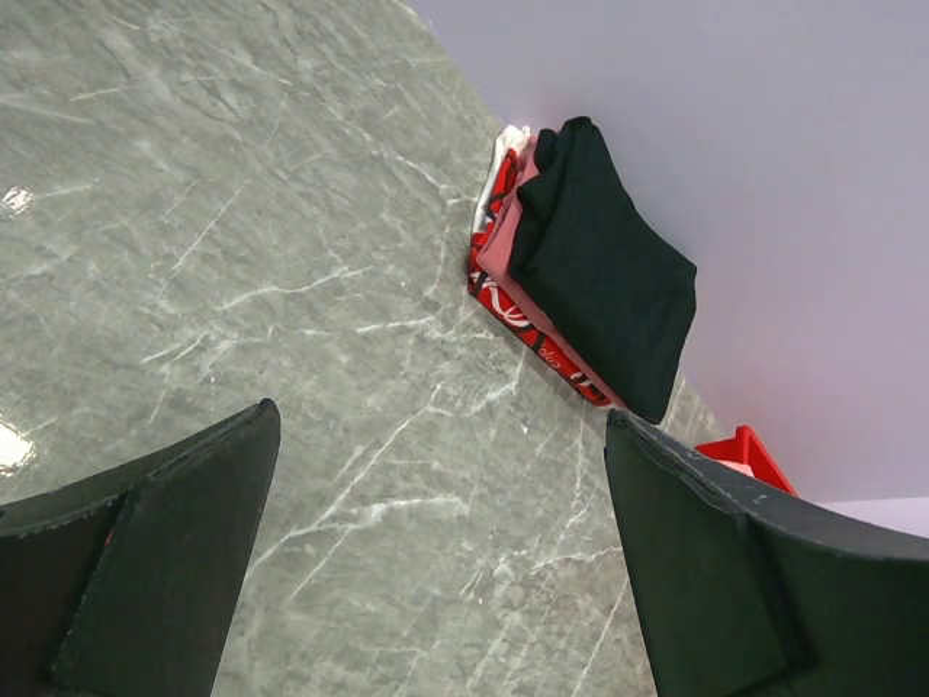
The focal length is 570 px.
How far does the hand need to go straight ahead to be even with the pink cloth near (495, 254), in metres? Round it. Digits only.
0.30
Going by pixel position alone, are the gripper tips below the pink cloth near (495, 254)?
yes
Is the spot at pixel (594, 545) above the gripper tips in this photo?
no
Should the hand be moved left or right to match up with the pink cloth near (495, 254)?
right
